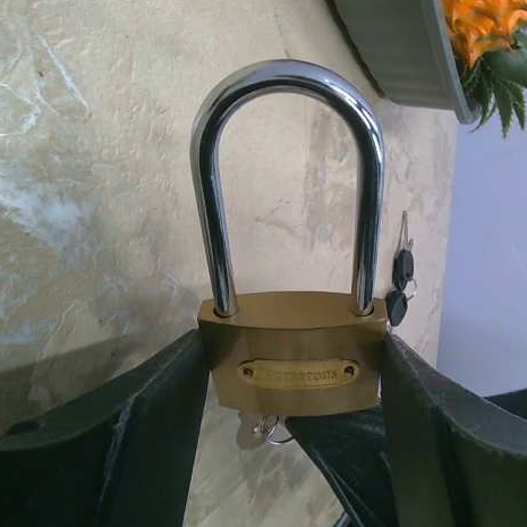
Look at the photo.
1. Working right-to-left across the frame, which of the pineapple and the key at pixel [402, 274] gets handled last, the pineapple or the key at pixel [402, 274]?
the key
2. Looking from the camera, on which side of the key at pixel [402, 274] would you fail to find the brass padlock, right or left?
right
3. If you cropped inward from the right edge of this photo, which would be cut off first, the brass padlock or the pineapple?
the pineapple
4. If the camera's near clipping plane were pushed steadily outward, which of the pineapple or the brass padlock would get clipped first?
the brass padlock
5. If the image were displayed upside down on a monitor, which of the steel shackle or the key at pixel [402, 274] would a viewer see further down the screen?
the steel shackle
